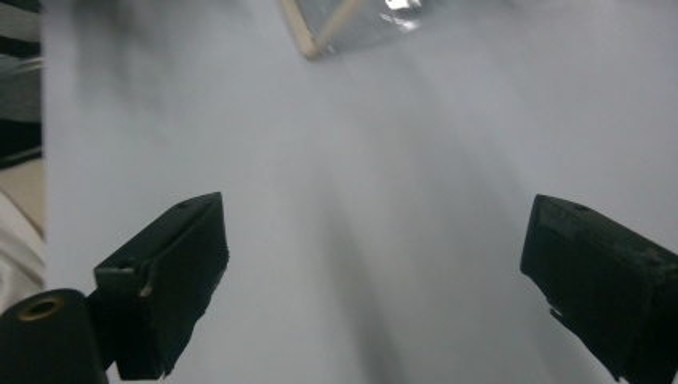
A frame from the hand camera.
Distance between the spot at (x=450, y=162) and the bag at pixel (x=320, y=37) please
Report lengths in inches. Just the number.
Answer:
4.9
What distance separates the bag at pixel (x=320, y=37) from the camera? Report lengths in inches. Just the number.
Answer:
9.5
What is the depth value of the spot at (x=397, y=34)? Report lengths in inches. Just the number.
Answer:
10.3
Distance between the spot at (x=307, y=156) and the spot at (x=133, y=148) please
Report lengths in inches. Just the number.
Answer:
4.7
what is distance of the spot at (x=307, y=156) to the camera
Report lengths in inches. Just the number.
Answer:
8.8
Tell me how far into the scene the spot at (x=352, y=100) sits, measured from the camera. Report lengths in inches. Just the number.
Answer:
9.5
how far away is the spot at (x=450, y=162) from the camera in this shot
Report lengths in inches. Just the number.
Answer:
8.6
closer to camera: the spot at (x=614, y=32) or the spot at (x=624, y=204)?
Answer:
spot at (x=624, y=204)
